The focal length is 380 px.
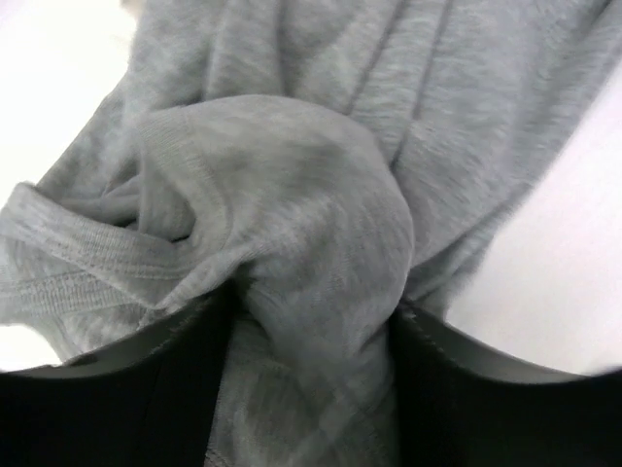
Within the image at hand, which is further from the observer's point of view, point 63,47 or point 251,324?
point 63,47

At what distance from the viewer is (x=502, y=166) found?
129 mm

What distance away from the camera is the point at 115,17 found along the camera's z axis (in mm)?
149

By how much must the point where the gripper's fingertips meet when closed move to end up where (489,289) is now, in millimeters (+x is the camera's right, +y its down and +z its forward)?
(75, 1, 2)

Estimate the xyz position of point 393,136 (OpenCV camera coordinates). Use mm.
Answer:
(27, -32, 123)

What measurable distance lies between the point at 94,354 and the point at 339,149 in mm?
80

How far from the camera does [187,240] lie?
0.125m

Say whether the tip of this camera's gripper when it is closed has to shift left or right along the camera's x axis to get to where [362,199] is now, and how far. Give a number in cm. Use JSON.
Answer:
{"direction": "right", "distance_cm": 1.9}

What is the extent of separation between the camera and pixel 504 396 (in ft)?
0.176

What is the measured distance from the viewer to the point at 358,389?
0.119 meters

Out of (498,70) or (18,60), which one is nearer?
(498,70)

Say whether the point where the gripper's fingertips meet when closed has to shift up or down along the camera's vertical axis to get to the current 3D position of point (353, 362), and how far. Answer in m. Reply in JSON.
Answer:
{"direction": "down", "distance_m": 0.019}

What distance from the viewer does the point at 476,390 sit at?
6.3 centimetres

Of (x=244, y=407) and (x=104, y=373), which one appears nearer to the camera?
(x=104, y=373)

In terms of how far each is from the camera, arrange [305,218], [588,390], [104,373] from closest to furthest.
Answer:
[588,390]
[104,373]
[305,218]

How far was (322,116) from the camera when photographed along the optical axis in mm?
112

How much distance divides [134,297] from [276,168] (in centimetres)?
6.1

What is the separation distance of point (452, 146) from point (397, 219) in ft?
0.110

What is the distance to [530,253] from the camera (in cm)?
15.0

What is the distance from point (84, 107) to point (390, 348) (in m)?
0.150

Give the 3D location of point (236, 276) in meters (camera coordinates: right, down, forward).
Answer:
(-0.023, 0.012, 0.119)

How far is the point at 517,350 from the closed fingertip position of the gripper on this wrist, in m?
0.090

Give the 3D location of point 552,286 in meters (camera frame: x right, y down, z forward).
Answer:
(0.096, 0.020, 0.150)

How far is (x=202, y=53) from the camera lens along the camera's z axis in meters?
0.115

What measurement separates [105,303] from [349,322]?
0.271 feet

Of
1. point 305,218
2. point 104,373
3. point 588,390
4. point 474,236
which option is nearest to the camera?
point 588,390

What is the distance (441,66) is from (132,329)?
136mm
